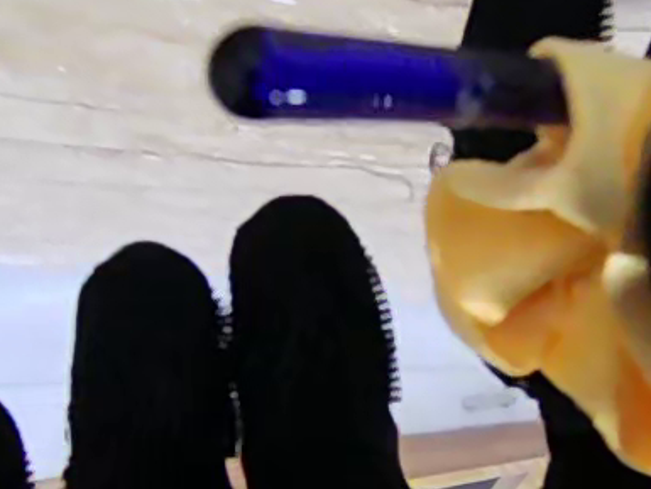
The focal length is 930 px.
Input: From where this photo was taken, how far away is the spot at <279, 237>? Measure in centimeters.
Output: 11.3 cm
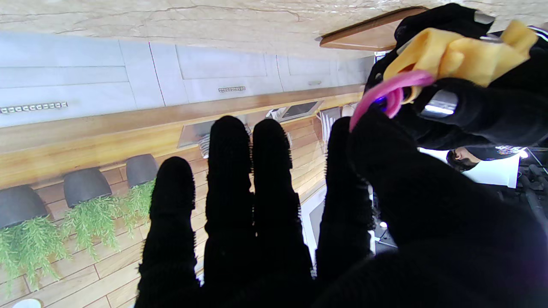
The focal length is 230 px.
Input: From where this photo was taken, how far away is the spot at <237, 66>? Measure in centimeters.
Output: 57.6 cm
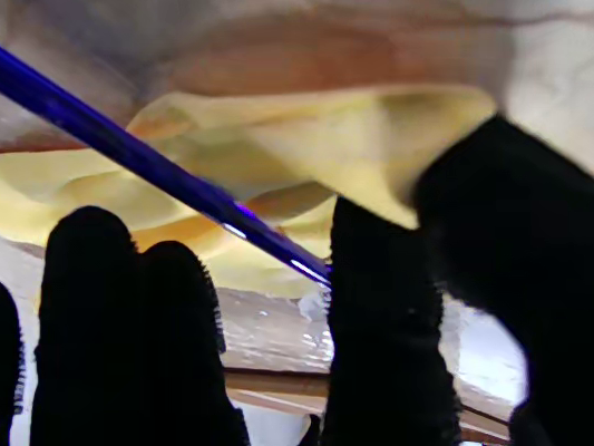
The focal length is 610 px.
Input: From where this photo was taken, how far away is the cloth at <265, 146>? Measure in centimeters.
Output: 10.5 cm
